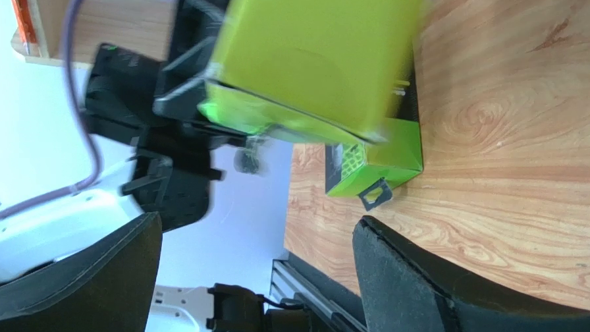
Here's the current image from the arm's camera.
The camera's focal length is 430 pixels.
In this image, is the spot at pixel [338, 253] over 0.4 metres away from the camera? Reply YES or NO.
YES.
